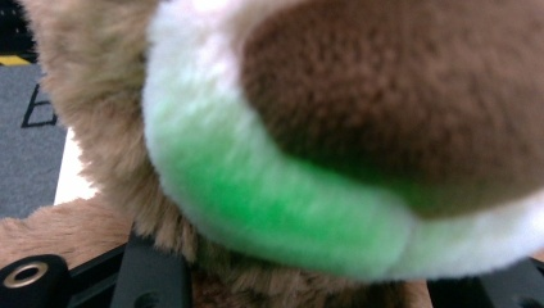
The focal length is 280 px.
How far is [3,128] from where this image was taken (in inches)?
37.89

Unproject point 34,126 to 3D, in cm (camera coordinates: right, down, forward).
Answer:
(-83.9, -9.8, 97.3)

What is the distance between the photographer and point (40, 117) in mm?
996

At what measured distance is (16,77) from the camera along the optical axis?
3.541 feet

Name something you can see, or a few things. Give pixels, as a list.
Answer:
- white muzzle [270,193]

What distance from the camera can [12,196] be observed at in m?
0.843

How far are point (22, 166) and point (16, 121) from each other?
203 millimetres

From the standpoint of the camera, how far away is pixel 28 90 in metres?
1.050

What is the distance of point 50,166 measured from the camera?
90.2 centimetres

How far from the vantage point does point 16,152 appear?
921 mm

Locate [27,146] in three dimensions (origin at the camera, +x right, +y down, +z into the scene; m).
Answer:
(-0.825, -0.025, 0.932)

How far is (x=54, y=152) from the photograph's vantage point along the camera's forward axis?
0.929 meters
